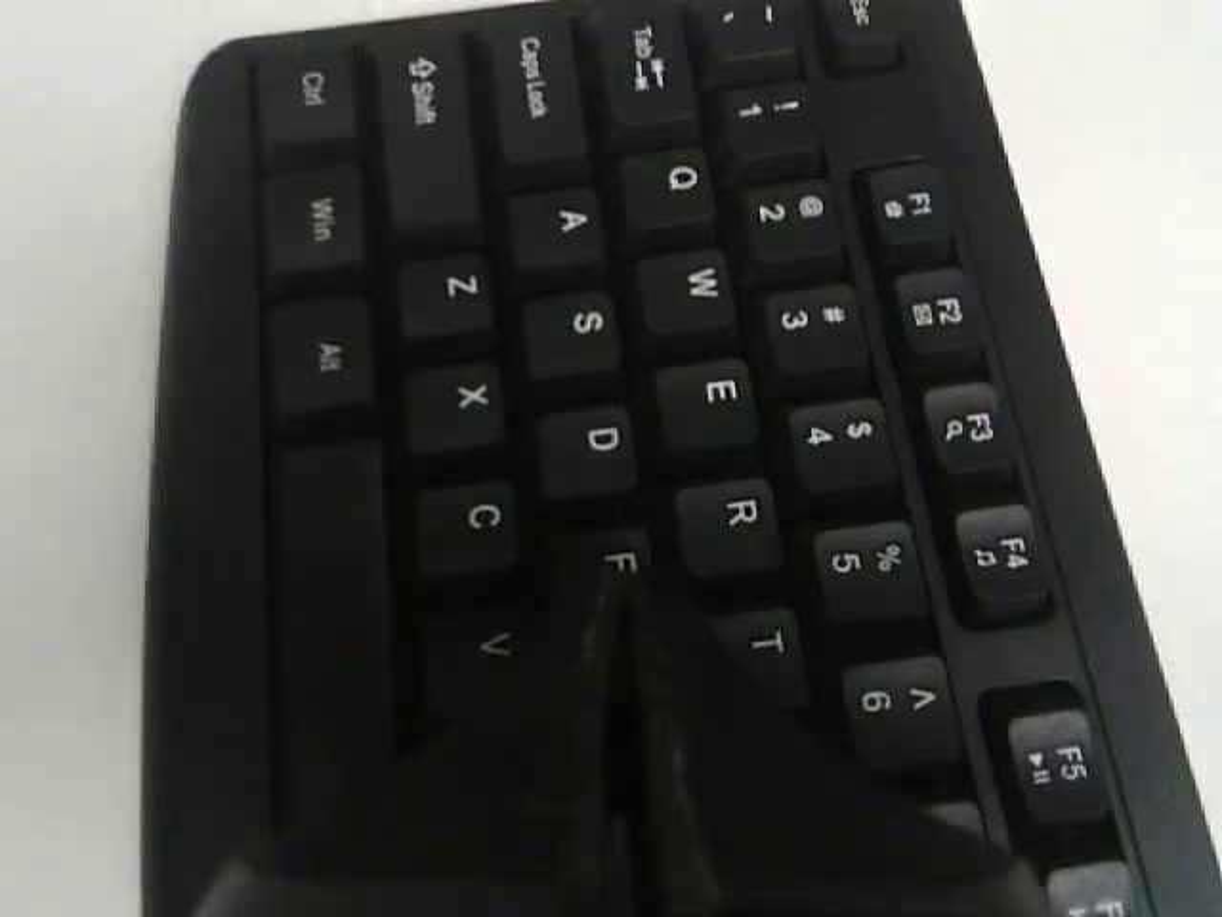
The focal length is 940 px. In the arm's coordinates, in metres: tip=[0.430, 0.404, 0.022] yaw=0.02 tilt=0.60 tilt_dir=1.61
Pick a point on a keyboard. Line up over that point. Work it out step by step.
Keyboard: pixel (575, 325)
Going straight down, the gripper lands at: (619, 682)
Error right in the picture ≈ -0.008 m
Error up in the picture ≈ 0.053 m
Picture right, in the arm's axes = (cos(yaw), sin(yaw)) = (cos(0.02), sin(0.02)) = (1.000, 0.020)
Picture up, in the arm's axes = (-sin(yaw), cos(yaw)) = (-0.020, 1.000)
Move = error right × picture right + error up × picture up = -0.008 × (1.000, 0.020) + 0.053 × (-0.020, 1.000) = (-0.009, 0.053) m
New position = tip + move = (0.430, 0.404) + (-0.009, 0.053) = (0.421, 0.457) m
Length of the move = √((-0.009)² + 0.053²) = 0.054 m
Lined up before the move (within 0.02 m)? 0.054 ≥ 0.02, so no
